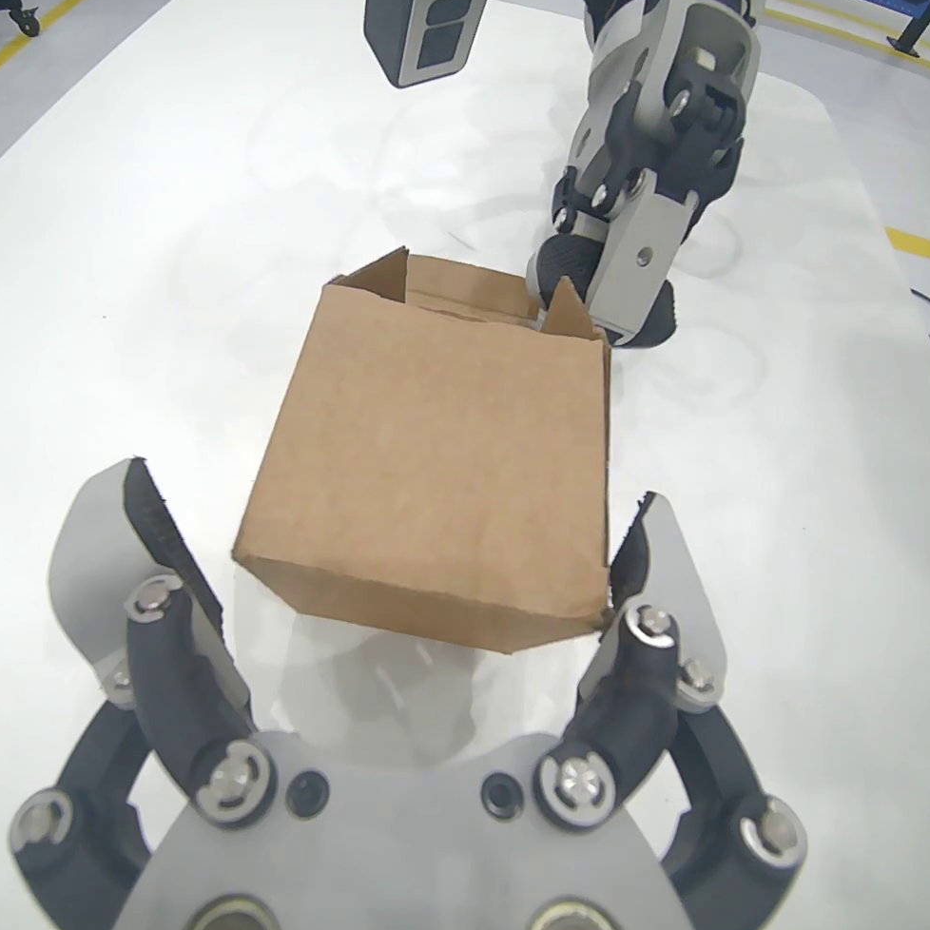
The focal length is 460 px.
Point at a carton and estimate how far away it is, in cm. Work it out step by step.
Location: (437, 458)
Endpoints: (277, 416), (608, 481)
Span in the image = sqrt((608 - 277)^2 + (481 - 416)^2) = 337 px
Real span: about 8.3 cm
Distance from the camera = focal length * real span / span in the image = 460 * 8.3 / 337 = 11.3 cm
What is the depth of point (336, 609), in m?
0.143
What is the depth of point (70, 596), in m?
0.076
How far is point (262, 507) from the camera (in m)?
0.102
